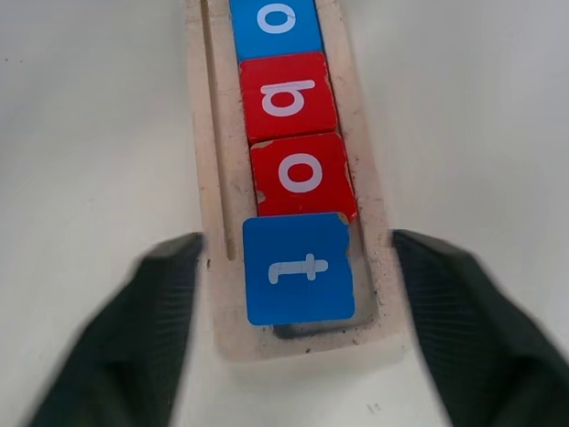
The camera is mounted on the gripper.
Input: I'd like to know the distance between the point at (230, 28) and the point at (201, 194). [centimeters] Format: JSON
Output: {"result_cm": 7}
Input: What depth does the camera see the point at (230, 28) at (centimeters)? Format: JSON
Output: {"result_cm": 13}
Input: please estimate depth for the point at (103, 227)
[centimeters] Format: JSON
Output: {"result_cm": 13}
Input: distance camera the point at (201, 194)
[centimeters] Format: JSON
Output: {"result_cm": 12}
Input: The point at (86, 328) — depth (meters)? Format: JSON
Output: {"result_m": 0.07}
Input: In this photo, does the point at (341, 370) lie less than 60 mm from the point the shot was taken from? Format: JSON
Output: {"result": false}
